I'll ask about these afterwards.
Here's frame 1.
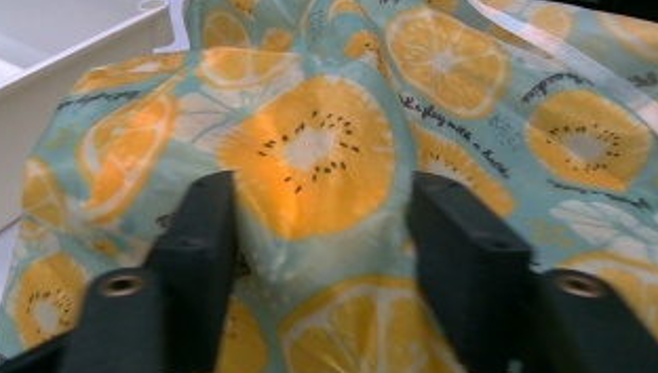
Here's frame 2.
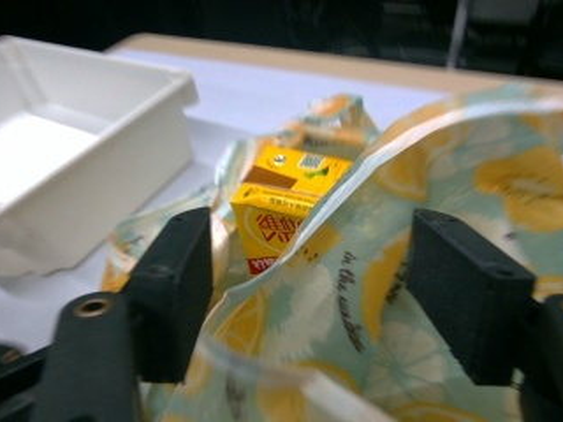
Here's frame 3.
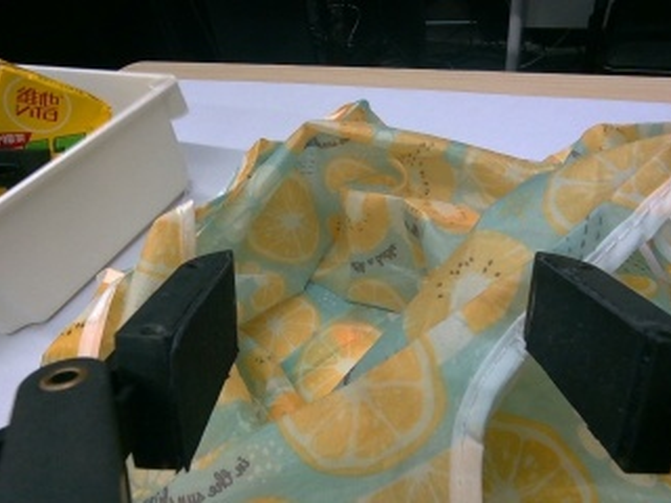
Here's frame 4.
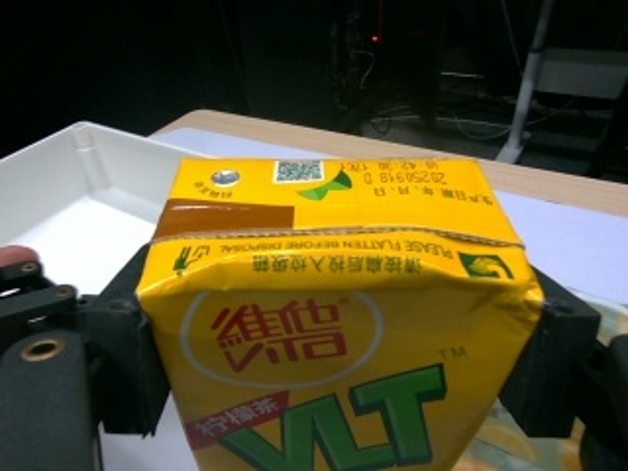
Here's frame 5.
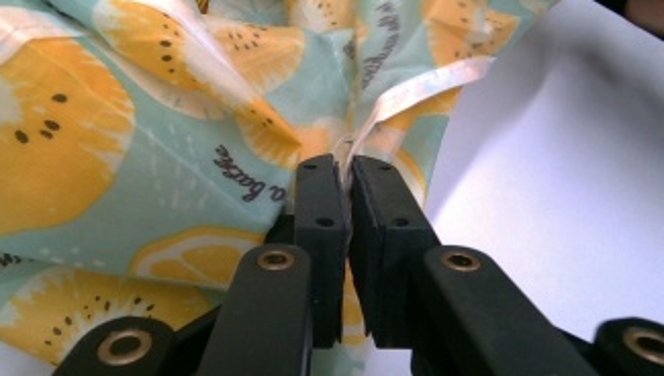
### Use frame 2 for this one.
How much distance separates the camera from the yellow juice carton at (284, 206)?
Roughly 16.0cm.

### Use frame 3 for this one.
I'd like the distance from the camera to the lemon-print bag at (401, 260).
The camera is 21.9cm from the lemon-print bag at (401, 260).

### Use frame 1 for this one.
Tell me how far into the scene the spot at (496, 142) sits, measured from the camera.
Somewhere near 16.8cm.

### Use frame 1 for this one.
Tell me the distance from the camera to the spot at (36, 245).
The camera is 14.1cm from the spot at (36, 245).

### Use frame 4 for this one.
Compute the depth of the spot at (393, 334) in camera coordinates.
Looks like 7.1cm.

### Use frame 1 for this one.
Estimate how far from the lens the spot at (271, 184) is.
Estimated at 10.7cm.

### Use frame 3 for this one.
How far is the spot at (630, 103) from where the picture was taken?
Its depth is about 35.5cm.

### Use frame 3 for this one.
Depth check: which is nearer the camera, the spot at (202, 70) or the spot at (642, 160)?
It's the spot at (642, 160).

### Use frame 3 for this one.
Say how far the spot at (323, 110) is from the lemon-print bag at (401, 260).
That's roughly 25.4cm.

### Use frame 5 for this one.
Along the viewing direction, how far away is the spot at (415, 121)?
13.8cm or so.

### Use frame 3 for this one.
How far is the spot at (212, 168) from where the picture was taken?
Maybe 38.2cm.

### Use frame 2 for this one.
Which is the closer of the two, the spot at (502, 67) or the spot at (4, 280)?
The spot at (4, 280) is in front.

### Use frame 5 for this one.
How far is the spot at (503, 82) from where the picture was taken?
Approximately 21.4cm.

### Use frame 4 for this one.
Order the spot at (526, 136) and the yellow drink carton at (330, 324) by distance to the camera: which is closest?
The yellow drink carton at (330, 324) is nearer the lens.

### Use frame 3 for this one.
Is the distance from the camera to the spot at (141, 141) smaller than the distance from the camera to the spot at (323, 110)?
yes

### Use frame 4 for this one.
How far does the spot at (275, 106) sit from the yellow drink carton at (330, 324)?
Around 165.5cm.

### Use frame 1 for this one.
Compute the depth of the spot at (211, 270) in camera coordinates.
I'd estimate 7.3cm.

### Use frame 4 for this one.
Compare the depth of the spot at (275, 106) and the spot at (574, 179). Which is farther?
Farther: the spot at (275, 106)

